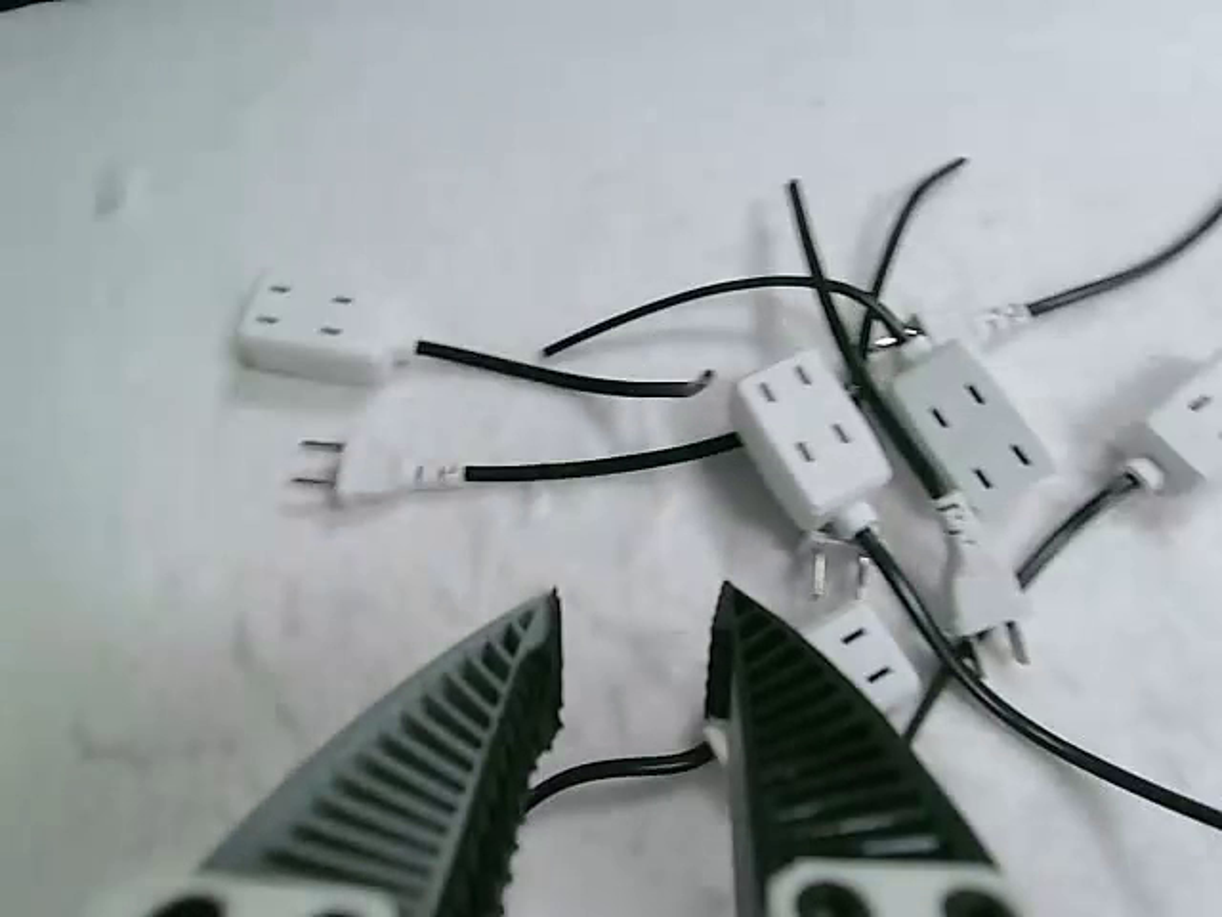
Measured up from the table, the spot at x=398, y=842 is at 6.7 inches.
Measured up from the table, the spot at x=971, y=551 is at 0.8 inches.
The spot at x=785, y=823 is 6.1 inches above the table.
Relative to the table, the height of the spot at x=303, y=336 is 0.8 inches.
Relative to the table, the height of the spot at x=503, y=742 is 6.1 inches.
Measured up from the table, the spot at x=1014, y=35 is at 0.0 inches.
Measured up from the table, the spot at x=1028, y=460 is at 1.0 inches.
